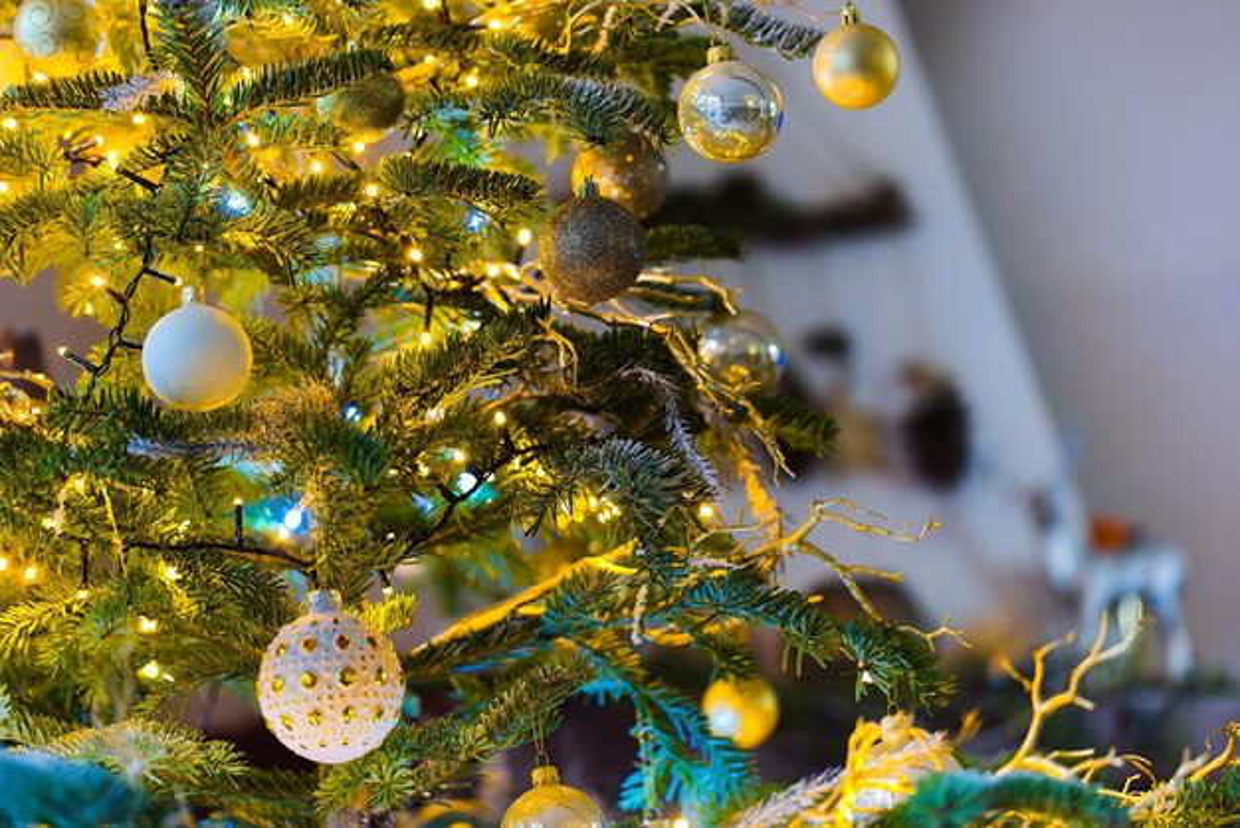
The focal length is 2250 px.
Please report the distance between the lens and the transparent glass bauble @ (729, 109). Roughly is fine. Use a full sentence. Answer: The transparent glass bauble @ (729, 109) appears at a camera distance of 4 ft.
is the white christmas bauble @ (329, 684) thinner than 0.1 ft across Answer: no
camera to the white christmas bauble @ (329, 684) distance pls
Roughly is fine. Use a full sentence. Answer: The camera is separated from the white christmas bauble @ (329, 684) by 4 ft.
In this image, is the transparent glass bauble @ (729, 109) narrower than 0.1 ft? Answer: no
